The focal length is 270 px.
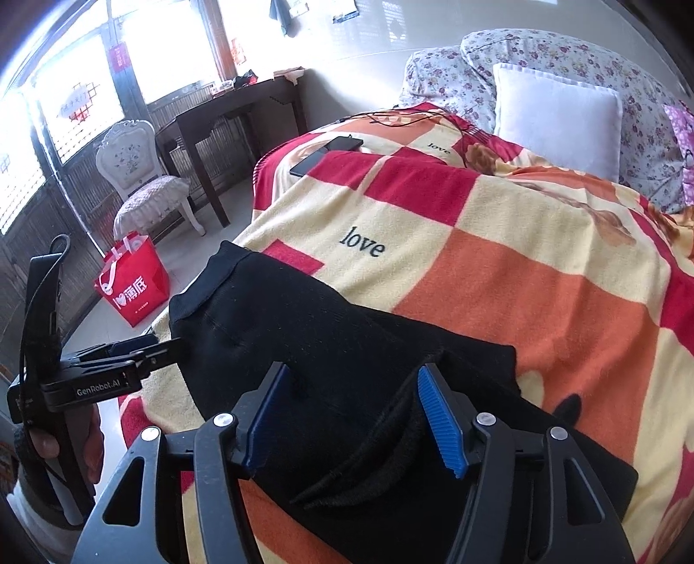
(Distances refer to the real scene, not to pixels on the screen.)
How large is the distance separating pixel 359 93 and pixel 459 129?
3.213 feet

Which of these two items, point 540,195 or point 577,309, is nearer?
point 577,309

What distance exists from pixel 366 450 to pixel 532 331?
14.8cm

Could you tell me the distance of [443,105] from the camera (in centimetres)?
69.0

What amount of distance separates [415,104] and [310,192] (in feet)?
2.533

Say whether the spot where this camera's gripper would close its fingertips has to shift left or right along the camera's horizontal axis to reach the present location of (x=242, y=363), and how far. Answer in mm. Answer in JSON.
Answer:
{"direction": "left", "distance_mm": 79}

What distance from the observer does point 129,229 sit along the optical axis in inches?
43.52

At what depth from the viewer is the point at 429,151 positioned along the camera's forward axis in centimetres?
50.4

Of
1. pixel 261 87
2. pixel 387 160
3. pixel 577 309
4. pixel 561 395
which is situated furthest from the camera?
pixel 261 87

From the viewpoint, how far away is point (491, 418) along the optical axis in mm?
72

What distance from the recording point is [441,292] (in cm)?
21.3

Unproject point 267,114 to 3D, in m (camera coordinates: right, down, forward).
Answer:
(-0.677, -1.478, 1.699)

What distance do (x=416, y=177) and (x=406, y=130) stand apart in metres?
0.433

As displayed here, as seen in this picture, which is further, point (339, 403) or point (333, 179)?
point (333, 179)

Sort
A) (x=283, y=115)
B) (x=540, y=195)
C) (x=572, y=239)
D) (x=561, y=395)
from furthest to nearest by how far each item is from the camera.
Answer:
(x=283, y=115) → (x=540, y=195) → (x=572, y=239) → (x=561, y=395)

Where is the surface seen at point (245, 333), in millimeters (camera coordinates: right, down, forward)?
(-81, 27, 191)

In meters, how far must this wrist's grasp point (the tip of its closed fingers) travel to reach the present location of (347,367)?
0.033

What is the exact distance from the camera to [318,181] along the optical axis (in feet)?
1.106

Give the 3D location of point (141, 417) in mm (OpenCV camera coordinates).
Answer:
(-198, 112, 173)

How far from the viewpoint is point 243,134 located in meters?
1.986

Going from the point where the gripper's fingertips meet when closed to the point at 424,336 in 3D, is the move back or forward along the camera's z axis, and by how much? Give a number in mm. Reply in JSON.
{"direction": "forward", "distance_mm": 41}

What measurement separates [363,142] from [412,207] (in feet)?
1.125

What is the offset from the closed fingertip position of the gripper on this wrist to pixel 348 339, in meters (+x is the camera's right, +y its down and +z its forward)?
(-0.004, -0.010, 0.041)

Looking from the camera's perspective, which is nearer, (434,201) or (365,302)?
(365,302)

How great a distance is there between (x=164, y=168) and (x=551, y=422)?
93.30 inches

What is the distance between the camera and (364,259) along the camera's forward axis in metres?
0.256

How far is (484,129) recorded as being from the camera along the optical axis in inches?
23.95
